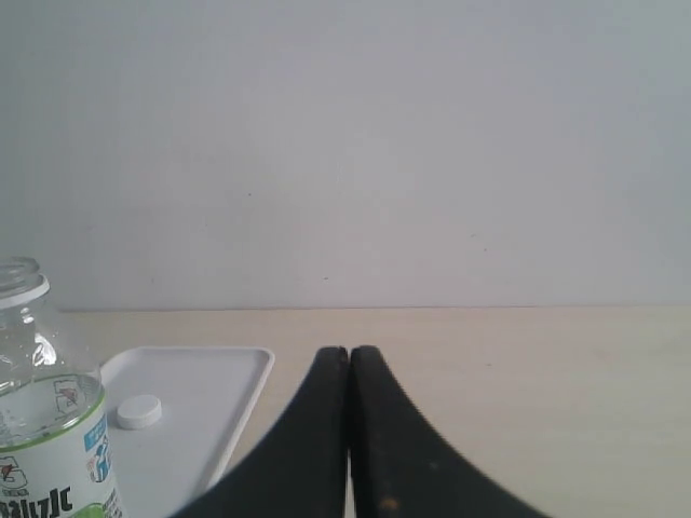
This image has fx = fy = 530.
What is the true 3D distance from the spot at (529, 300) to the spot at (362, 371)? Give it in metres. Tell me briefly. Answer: Between the spot at (529, 300) and the spot at (362, 371), the distance is 0.670 metres.
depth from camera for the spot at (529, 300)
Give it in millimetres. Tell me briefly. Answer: The estimated depth of the spot at (529, 300) from the camera is 719 millimetres.
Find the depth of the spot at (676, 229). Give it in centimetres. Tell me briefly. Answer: The spot at (676, 229) sits 66.6 centimetres from the camera.
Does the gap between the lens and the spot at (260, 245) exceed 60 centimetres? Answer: Yes
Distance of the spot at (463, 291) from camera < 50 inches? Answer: Yes
